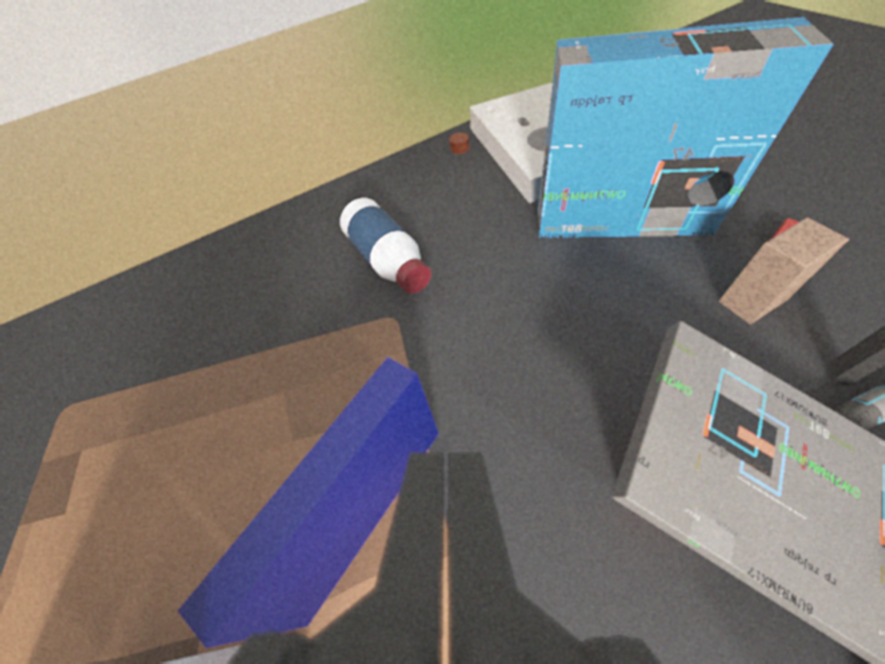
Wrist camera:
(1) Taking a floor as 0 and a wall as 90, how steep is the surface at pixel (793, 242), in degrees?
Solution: 0°
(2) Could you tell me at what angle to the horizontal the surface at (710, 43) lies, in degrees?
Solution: 0°
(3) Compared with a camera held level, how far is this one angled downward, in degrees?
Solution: 55°
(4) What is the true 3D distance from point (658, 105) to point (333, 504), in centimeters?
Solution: 33.4 centimeters
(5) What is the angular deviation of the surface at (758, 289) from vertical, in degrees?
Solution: 0°
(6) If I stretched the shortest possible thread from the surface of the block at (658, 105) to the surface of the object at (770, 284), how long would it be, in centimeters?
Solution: 5.8 centimeters
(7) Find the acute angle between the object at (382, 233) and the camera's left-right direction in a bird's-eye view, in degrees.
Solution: 55°
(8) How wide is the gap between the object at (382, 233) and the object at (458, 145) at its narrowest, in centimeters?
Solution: 15.1 centimeters
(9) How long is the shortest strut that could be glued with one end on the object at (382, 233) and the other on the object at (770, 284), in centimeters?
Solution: 24.5 centimeters
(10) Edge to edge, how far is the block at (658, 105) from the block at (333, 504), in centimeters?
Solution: 22.2 centimeters
